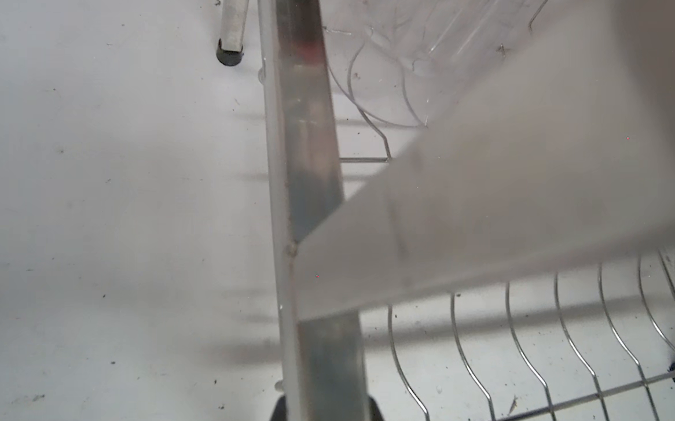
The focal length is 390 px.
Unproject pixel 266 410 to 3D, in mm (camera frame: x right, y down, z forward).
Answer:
(-37, 94, 203)

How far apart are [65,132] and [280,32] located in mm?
176

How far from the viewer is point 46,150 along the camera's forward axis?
0.197 meters

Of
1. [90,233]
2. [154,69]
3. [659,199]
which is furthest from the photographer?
[154,69]

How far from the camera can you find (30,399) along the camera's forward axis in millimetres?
171

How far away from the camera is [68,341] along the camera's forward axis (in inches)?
7.12

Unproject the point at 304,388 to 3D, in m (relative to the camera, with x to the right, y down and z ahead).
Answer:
(-0.006, 0.028, 0.068)

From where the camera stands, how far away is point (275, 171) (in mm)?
84

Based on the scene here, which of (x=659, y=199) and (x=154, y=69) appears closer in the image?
(x=659, y=199)

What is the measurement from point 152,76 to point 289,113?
18.5 centimetres

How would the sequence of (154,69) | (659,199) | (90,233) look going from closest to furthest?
1. (659,199)
2. (90,233)
3. (154,69)

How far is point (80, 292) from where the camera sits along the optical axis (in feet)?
0.614

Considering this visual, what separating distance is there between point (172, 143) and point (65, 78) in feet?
0.221

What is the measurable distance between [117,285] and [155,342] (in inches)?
1.28

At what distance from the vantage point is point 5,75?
0.653ft

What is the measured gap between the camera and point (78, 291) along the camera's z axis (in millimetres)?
187

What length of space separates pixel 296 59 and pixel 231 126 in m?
0.160

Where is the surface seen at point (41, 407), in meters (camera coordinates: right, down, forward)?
(-0.130, 0.080, 0.172)

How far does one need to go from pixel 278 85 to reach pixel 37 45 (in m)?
0.209

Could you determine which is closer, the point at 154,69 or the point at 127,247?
the point at 127,247

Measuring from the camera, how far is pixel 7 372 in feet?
0.559

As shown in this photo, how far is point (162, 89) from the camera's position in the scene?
0.742 feet

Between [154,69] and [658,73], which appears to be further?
[154,69]
